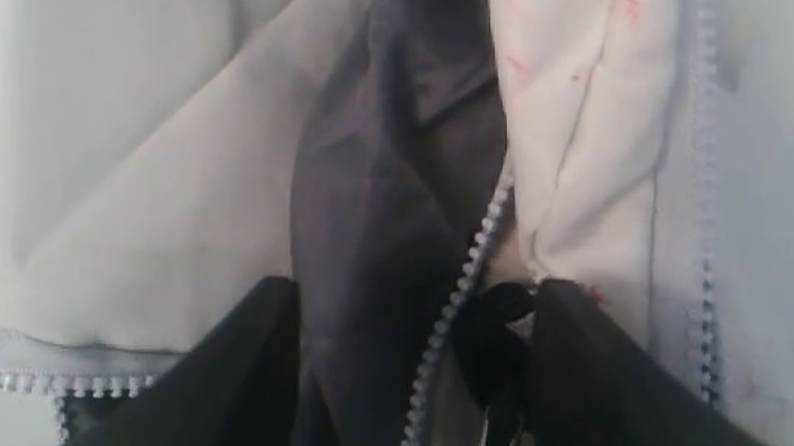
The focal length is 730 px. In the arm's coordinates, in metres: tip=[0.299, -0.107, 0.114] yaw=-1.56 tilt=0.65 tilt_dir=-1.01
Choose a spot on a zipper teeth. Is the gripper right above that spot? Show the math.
Zipper teeth: at (485, 241)
Where the gripper would land: (357, 291)
Offset right in the picture ≈ 0.025 m
Offset up in the picture ≈ 0.008 m
Picture right, in the arm's axes = (cos(yaw), sin(yaw)) = (cos(-1.56), sin(-1.56)) = (0.011, -1.000)
Picture up, in the arm's axes = (-sin(yaw), cos(yaw)) = (1.000, 0.011)
Move = offset right · picture right + offset up · picture up = 0.025 · (0.011, -1.000) + 0.008 · (1.000, 0.011) = (0.008, -0.025) m
New position = tip + move = (0.299, -0.107) + (0.008, -0.025) = (0.307, -0.132) m
Distance to move = √(0.008² + (-0.025)²) = 0.026 m
Lined up (within 0.02 m)? 0.026 ≥ 0.02, so no
